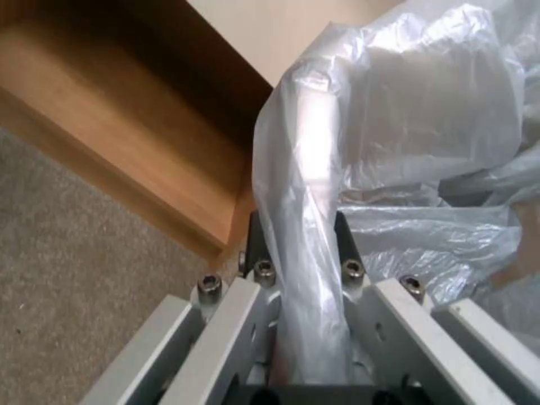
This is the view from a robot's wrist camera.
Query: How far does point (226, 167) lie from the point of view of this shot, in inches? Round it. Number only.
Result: 20
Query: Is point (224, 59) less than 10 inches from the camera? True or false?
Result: false
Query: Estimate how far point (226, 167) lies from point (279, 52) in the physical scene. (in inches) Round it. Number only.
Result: 10
